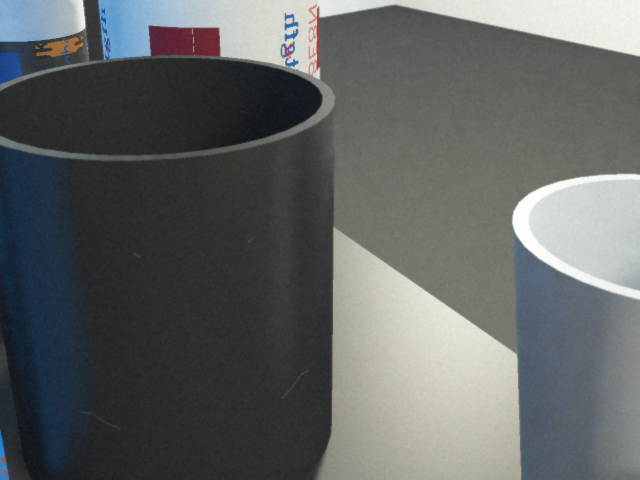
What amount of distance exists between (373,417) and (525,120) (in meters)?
2.35

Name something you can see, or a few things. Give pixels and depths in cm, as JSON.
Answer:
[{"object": "mug", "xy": [168, 268], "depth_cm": 19.7}]

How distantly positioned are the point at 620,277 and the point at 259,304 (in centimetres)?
8.7

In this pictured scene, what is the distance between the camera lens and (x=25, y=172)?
7.59 inches

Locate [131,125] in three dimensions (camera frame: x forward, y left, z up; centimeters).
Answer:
(26.8, 5.5, 3.3)

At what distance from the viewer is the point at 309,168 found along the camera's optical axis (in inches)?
8.24

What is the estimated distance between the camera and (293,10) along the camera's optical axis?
29.9 cm

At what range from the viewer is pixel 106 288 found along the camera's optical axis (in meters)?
0.20

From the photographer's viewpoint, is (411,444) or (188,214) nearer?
(188,214)

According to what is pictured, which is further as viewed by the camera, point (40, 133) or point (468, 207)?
point (468, 207)

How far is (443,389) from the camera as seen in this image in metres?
0.28

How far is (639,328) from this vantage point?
0.16m

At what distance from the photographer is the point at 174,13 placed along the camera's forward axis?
0.939 ft

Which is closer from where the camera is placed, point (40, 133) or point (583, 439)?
point (583, 439)

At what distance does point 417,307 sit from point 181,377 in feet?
0.45

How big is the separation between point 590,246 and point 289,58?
12.9 cm

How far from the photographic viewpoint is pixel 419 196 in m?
2.02

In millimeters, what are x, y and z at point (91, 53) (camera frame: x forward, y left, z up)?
(2401, 596, 486)
